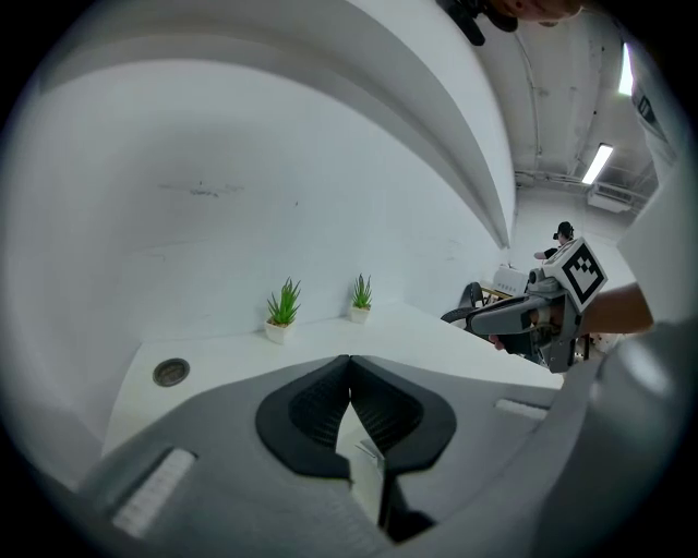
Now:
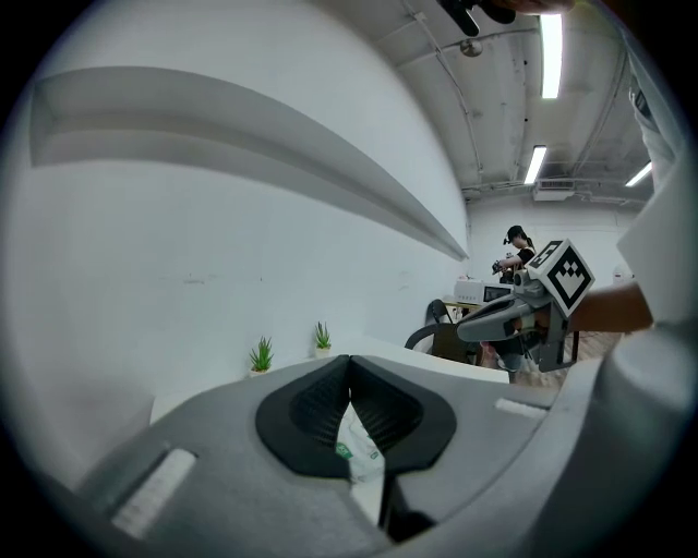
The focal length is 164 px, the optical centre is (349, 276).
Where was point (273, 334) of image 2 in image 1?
[301, 278]
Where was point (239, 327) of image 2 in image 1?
[258, 263]
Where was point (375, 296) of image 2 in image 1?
[423, 260]
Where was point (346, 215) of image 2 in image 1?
[406, 152]
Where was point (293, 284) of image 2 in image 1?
[336, 219]
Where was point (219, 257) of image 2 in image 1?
[244, 165]
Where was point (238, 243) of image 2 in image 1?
[271, 150]
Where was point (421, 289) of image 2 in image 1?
[464, 266]
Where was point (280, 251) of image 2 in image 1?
[326, 172]
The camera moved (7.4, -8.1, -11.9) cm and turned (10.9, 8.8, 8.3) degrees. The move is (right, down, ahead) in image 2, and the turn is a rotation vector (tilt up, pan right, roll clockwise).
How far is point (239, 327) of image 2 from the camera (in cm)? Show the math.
Same point in image 1: (258, 263)
Lens distortion: too large to triangulate
Depth by eye: about 39.4 cm
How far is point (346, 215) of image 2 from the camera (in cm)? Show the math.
Same point in image 1: (406, 152)
Lens distortion: too large to triangulate
Depth by eye: about 68.3 cm
